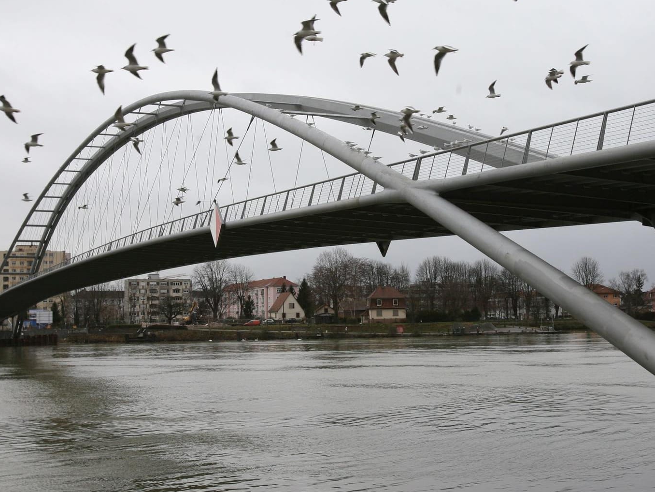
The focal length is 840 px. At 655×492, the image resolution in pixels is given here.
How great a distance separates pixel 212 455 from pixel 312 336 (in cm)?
6501

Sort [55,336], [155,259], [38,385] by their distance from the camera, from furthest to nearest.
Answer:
[55,336]
[155,259]
[38,385]

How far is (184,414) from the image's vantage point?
2066 centimetres

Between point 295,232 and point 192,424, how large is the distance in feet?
24.3

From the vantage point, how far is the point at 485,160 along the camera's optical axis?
14356mm

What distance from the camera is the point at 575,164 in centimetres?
1119

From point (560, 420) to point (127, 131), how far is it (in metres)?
35.3

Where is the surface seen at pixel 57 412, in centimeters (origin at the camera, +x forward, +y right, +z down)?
(2224, -702, 434)

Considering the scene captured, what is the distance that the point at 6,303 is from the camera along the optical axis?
70965mm

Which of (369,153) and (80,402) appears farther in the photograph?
(80,402)

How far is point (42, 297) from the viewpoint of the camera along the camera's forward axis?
227 feet

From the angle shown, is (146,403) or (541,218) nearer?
(541,218)

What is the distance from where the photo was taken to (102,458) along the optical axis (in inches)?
572

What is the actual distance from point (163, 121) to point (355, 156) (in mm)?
26780

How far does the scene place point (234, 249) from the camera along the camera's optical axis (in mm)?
32716

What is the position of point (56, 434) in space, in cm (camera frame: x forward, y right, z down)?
(1807, -572, 397)

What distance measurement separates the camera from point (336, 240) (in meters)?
25.4

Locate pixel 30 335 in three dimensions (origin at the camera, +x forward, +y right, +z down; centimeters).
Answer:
(8126, -2818, 843)

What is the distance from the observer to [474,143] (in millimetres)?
14310

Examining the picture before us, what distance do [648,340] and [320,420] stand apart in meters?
10.5

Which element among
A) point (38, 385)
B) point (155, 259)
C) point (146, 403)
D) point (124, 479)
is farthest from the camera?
point (155, 259)

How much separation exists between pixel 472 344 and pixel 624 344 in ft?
164

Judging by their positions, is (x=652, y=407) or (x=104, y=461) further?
(x=652, y=407)
